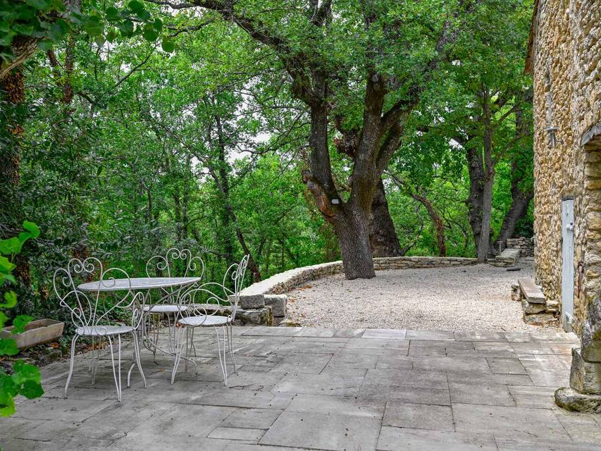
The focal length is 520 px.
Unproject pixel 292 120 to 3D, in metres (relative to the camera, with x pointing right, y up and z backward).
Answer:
(-0.20, 2.71, -13.30)

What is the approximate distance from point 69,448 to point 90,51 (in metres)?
8.34

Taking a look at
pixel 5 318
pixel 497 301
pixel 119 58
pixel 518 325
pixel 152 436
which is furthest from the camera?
pixel 119 58

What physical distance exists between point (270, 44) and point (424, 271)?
6.86 metres

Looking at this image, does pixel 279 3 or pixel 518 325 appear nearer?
pixel 518 325

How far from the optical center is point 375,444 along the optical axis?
2690 mm

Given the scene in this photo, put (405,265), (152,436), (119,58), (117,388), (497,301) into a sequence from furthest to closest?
(405,265) > (119,58) > (497,301) > (117,388) > (152,436)

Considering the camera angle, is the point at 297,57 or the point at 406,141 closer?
the point at 297,57

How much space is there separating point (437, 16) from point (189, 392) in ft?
23.2

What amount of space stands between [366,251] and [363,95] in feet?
11.0

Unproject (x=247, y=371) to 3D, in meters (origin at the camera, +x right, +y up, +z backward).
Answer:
(-0.42, -1.16, -4.12)

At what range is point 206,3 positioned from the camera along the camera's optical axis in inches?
334

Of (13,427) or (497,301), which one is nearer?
(13,427)

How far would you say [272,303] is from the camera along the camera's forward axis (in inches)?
265

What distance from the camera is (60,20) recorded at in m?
2.65

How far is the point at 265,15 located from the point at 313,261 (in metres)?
9.55

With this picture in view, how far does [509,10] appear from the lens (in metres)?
9.88

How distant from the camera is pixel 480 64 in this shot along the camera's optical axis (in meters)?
10.4

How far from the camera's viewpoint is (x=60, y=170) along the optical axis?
5.04 metres

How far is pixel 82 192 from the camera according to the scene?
535cm

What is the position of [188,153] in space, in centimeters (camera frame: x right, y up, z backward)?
(-269, 174, -1244)

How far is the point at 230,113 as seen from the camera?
43.5 feet

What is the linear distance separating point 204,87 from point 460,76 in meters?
5.96
